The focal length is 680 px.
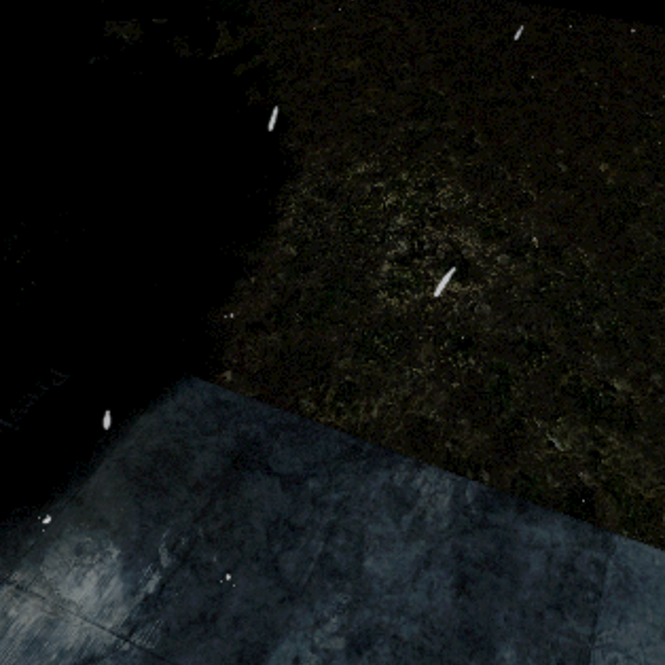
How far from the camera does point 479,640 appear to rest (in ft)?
10.1

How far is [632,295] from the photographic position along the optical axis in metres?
4.46

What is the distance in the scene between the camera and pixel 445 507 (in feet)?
11.4

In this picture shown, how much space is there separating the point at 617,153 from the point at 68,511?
4.84m

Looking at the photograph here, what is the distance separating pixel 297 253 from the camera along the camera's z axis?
4.94 m

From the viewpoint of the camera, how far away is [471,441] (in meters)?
3.85

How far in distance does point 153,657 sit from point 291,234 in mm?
2849

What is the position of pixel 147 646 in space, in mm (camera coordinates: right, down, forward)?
(-742, 1278, 3200)

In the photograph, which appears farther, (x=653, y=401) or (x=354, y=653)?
(x=653, y=401)

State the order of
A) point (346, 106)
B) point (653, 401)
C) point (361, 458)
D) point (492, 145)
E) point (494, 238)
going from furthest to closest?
1. point (346, 106)
2. point (492, 145)
3. point (494, 238)
4. point (653, 401)
5. point (361, 458)

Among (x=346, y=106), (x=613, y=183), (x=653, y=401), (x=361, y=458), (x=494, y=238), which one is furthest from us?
(x=346, y=106)

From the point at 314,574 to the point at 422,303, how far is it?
6.21 ft

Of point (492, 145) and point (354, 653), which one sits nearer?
point (354, 653)

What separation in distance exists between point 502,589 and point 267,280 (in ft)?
8.24

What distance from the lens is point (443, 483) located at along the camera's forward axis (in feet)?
11.6

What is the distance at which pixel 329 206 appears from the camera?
5.27 metres

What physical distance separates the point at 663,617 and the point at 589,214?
2979mm

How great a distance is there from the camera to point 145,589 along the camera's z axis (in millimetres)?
3354

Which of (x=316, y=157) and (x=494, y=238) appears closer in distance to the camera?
(x=494, y=238)

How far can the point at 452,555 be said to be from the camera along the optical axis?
3309 mm

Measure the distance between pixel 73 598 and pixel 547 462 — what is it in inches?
92.9

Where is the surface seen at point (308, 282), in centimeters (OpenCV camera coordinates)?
(-14, -37, 474)

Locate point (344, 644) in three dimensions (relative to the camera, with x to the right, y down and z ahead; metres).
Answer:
(0.08, 1.29, 3.12)
